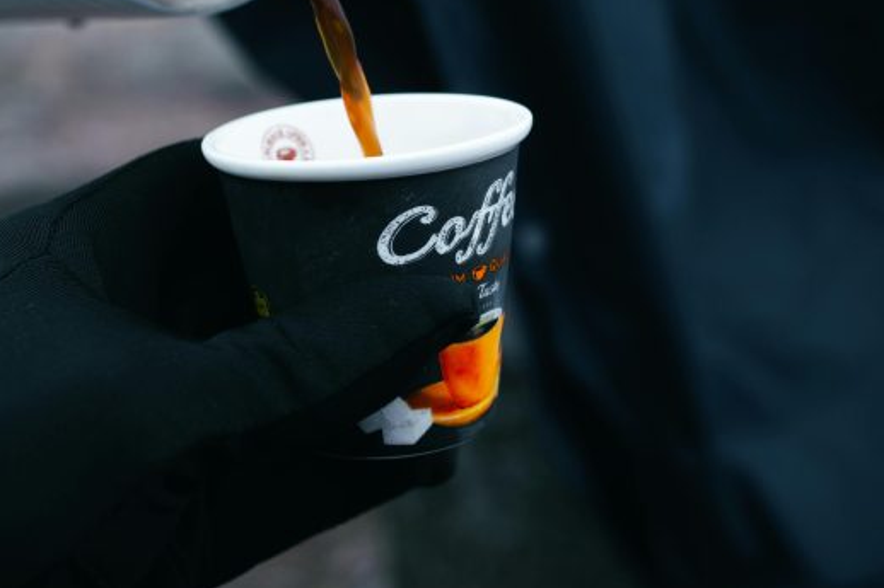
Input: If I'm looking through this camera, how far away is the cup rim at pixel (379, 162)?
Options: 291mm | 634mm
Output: 291mm
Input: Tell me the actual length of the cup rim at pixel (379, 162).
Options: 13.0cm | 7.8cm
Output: 7.8cm
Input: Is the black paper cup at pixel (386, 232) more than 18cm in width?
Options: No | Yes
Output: No
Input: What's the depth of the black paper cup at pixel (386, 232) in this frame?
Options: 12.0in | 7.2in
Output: 12.0in
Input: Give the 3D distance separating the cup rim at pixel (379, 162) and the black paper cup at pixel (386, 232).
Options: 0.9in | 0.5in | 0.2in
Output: 0.9in
